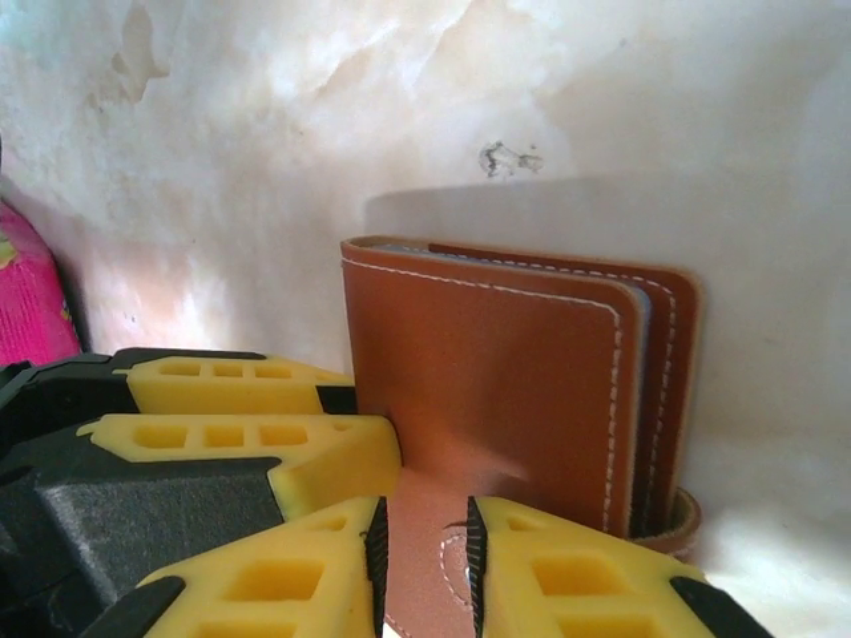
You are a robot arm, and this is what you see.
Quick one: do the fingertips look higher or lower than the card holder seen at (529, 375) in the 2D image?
lower
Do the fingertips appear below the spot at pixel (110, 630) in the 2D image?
no
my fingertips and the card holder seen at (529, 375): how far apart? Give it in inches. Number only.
1.3
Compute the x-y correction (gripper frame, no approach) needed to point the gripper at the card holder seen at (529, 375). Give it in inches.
right: 0.7, up: 1.0
